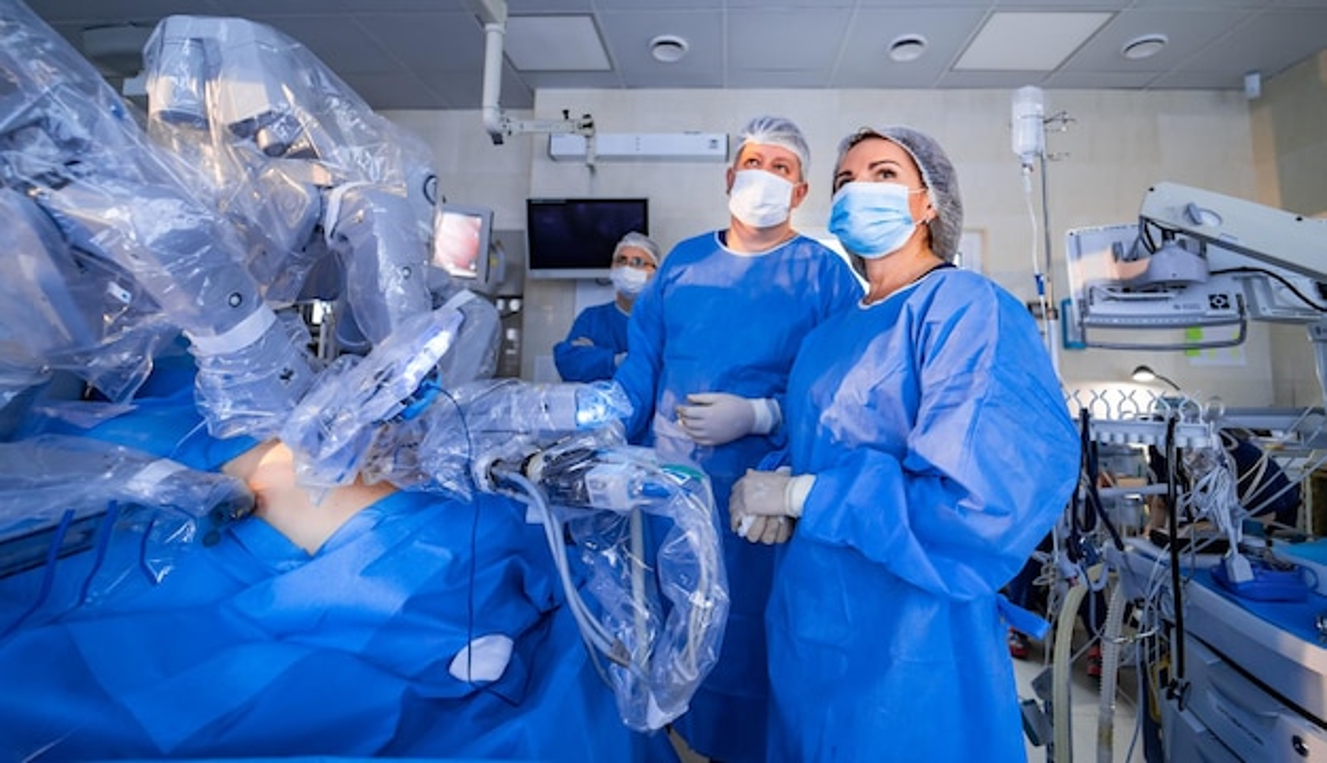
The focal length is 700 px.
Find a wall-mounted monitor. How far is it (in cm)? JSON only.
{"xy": [579, 234], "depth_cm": 351.0}
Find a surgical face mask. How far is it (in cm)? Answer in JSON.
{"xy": [872, 217], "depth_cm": 127.5}
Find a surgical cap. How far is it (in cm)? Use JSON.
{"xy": [931, 179], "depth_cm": 129.1}
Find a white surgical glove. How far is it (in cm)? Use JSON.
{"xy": [726, 416], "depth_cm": 142.0}
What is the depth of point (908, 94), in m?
3.596
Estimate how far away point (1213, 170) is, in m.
3.538
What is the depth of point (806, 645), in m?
1.184
